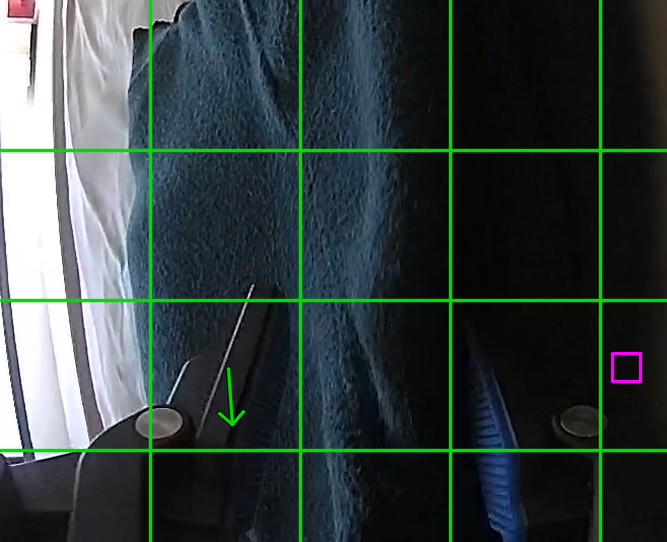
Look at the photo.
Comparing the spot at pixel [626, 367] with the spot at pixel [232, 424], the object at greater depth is the spot at pixel [626, 367].
